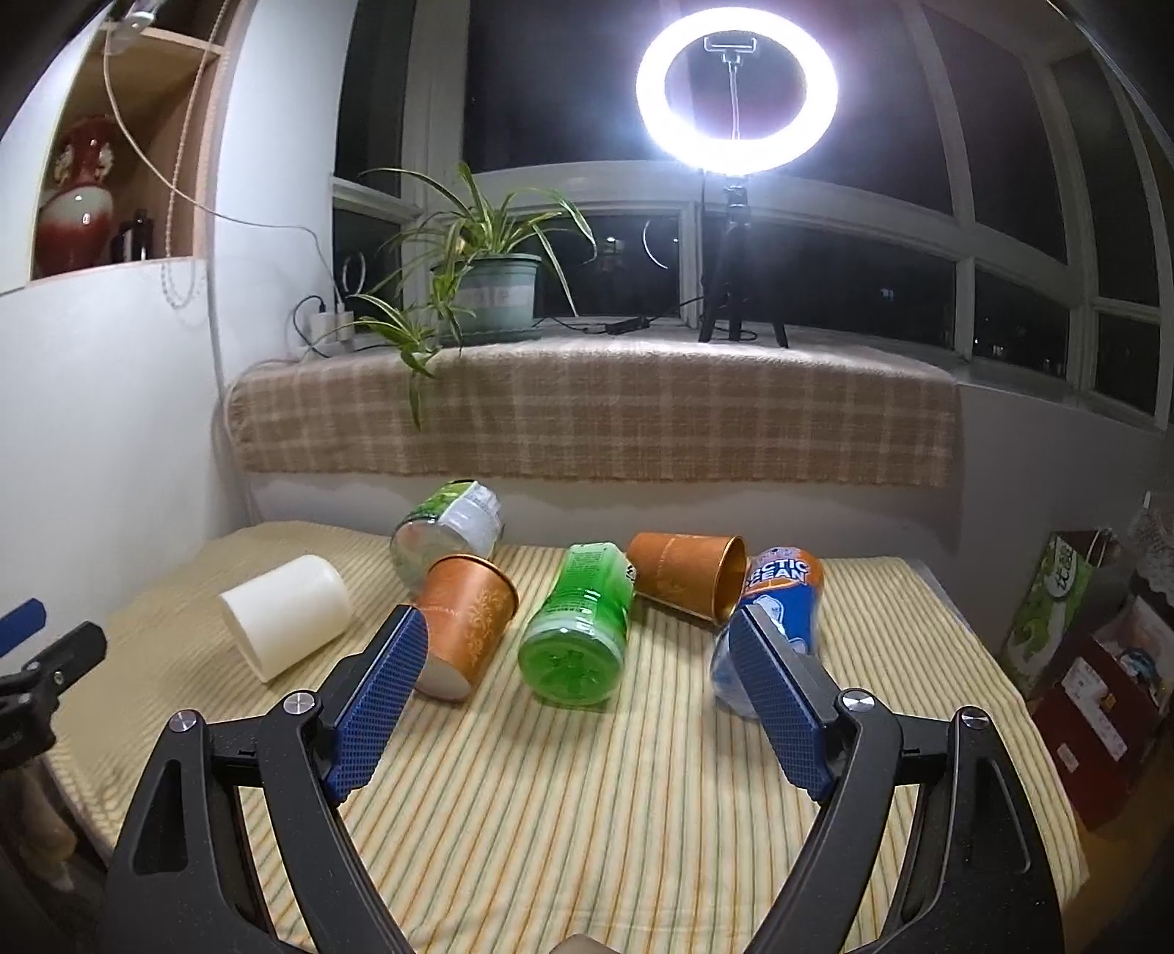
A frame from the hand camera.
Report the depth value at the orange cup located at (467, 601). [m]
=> 0.277 m
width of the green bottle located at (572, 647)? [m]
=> 0.057 m
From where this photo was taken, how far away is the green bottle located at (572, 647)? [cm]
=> 24.6 cm
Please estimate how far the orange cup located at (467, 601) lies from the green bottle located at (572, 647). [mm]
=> 77 mm
